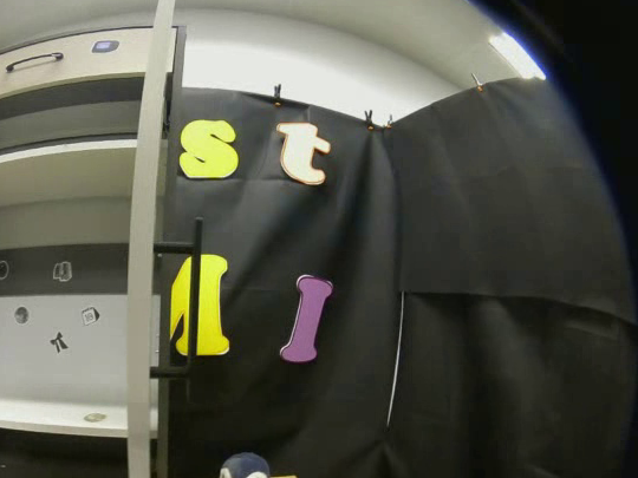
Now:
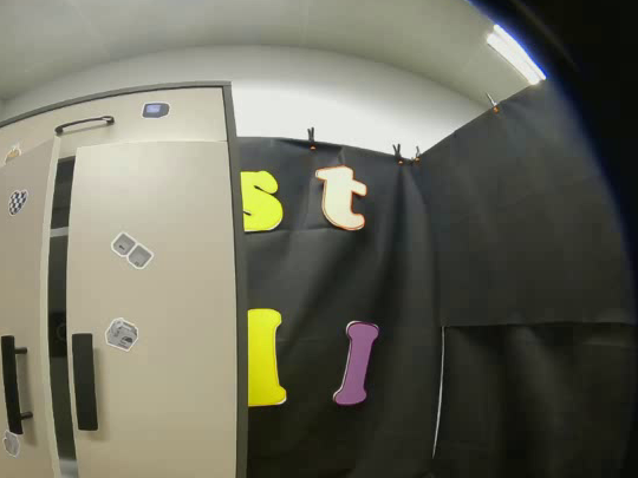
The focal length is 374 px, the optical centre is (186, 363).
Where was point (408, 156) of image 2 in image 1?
[379, 123]
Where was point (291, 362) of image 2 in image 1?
[235, 312]
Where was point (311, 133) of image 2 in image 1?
[277, 90]
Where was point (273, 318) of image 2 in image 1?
[219, 264]
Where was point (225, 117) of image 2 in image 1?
[174, 53]
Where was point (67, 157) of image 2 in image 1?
[14, 93]
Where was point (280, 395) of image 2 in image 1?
[223, 346]
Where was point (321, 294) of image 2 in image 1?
[273, 245]
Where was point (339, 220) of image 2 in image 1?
[298, 173]
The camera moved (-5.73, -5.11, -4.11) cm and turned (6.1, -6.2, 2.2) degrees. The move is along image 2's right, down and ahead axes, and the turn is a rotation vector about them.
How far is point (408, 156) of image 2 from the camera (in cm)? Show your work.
In image 1: (379, 123)
Lens distortion: too large to triangulate
Depth ≈ 103.4 cm
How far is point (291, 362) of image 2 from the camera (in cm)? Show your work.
In image 1: (235, 312)
Lens distortion: too large to triangulate
Depth ≈ 105.0 cm
